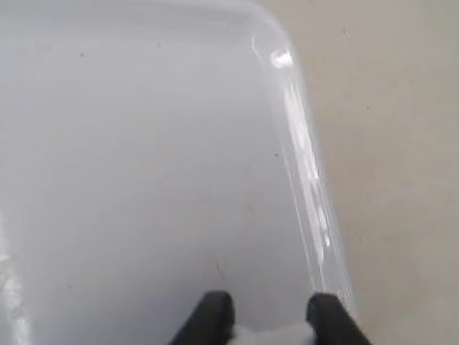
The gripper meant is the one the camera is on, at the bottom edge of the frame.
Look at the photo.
The approach depth from the fingertips to the tray at [303, 136] is about 16.8 cm.
The off-center distance of the tray at [303, 136] from the gripper centerline is 1.6 cm right.
